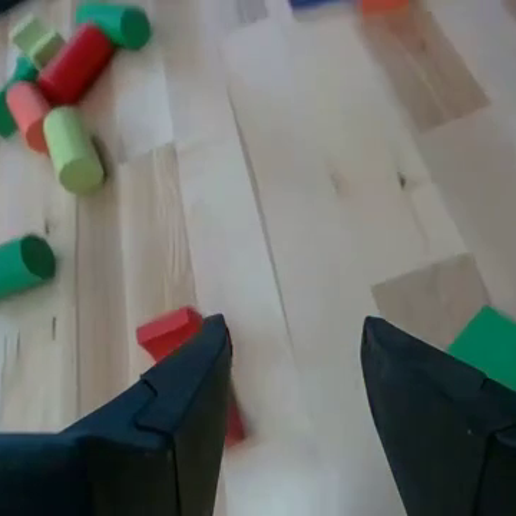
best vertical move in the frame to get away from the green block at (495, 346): up
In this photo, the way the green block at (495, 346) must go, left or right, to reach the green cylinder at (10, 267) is left.
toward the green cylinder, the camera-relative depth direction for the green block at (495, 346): farther
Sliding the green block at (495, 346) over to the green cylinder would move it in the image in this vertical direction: up.
